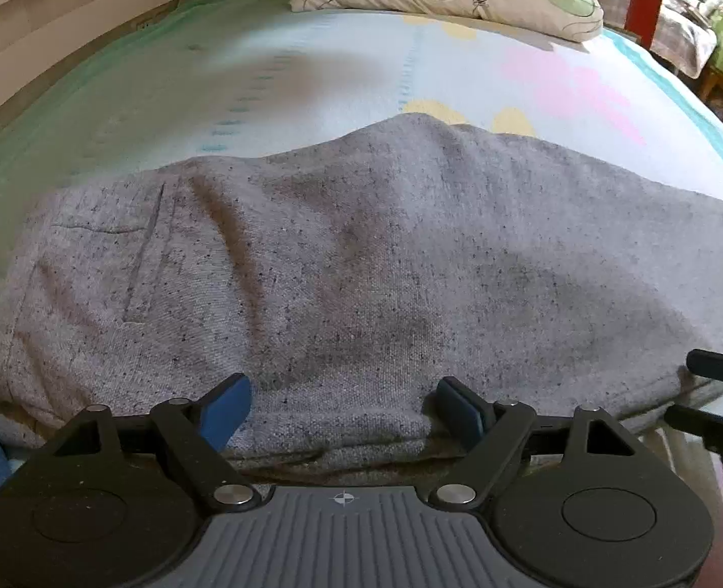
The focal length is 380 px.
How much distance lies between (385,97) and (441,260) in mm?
225

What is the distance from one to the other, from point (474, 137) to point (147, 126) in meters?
0.29

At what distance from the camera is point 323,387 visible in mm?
142

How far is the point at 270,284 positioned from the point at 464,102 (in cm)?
28.3

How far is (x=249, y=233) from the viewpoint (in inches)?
6.88

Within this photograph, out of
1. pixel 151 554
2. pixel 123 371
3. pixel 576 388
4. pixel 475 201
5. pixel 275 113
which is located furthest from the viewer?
pixel 275 113

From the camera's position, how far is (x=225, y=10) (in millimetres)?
604

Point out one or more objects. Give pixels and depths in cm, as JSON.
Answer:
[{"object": "gray pants", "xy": [347, 272], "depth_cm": 17.1}, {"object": "bed", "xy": [296, 60], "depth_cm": 39.2}]

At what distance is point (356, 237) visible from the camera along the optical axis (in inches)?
7.11

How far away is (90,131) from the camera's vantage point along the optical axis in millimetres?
305

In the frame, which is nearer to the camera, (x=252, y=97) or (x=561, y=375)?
(x=561, y=375)

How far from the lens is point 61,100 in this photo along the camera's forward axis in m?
0.37

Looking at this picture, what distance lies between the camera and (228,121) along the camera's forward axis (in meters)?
0.29

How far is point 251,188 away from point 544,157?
0.20m

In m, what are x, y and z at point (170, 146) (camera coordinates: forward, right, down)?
(0.273, -0.159, -0.125)

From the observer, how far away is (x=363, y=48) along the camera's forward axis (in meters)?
0.42

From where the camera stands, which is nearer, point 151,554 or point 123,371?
point 151,554

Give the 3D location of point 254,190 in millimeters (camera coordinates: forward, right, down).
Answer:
(191, -56, -55)
